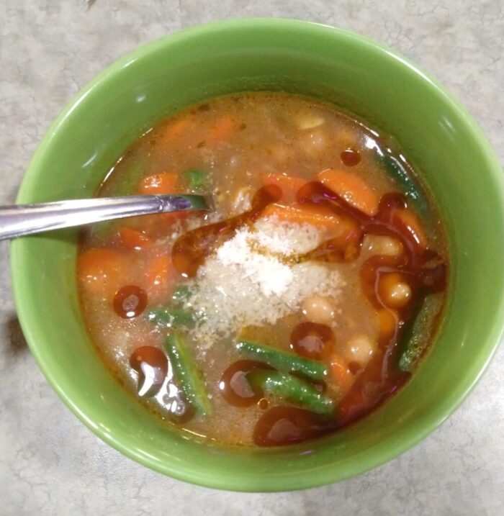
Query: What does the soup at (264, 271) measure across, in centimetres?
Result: 10.4 cm.
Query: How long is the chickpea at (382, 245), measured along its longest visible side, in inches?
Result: 0.4 in.
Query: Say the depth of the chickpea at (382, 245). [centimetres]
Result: 26.7 cm.
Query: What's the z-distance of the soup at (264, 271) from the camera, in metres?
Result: 0.269 m.
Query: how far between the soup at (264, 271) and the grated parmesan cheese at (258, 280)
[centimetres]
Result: 0.3 cm.
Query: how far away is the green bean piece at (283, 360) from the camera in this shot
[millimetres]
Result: 263 mm.
